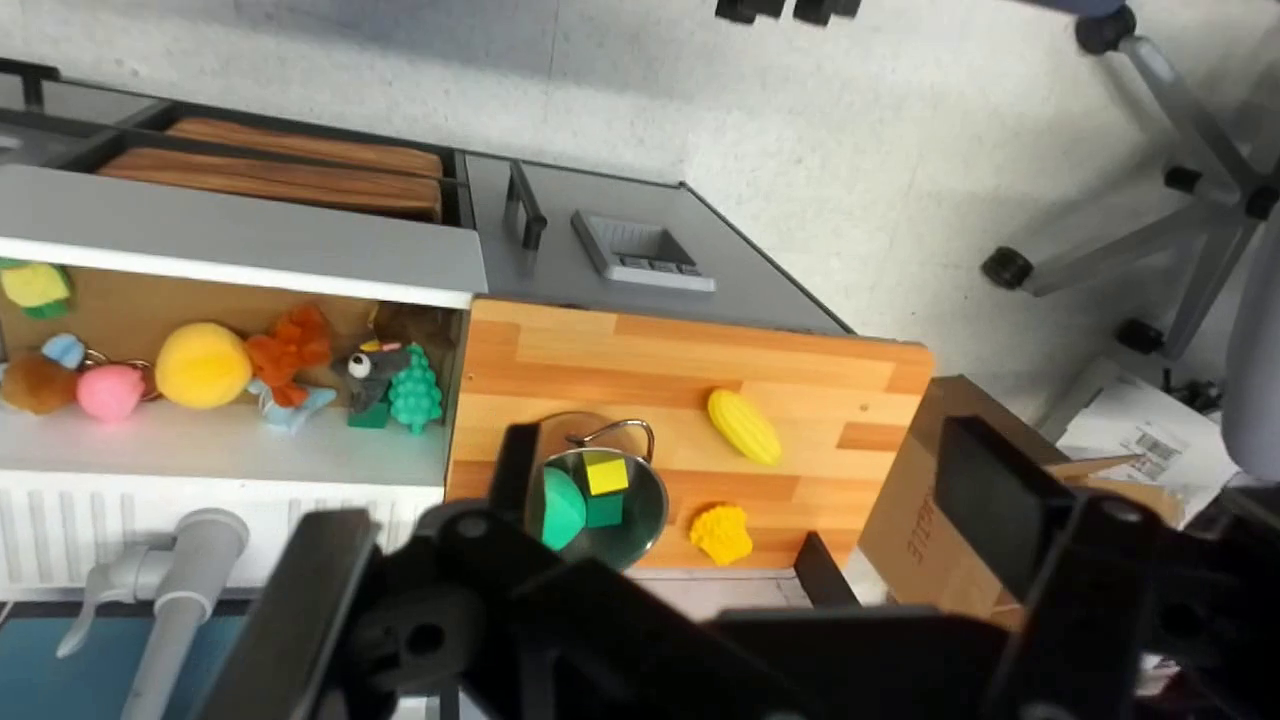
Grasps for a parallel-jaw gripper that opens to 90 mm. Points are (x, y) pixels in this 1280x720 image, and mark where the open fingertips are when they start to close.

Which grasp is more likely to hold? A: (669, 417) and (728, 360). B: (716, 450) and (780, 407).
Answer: B

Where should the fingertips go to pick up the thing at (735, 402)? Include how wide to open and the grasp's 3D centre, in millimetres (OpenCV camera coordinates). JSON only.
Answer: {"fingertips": [[715, 440], [763, 396]], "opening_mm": 53, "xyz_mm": [81, 47, 591]}

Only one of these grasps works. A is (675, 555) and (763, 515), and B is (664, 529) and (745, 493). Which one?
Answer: A

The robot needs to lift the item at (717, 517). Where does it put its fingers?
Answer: [[684, 544], [753, 511]]

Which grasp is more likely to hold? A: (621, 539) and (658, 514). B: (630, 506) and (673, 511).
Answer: B

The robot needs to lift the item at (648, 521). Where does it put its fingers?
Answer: [[615, 550], [677, 476]]

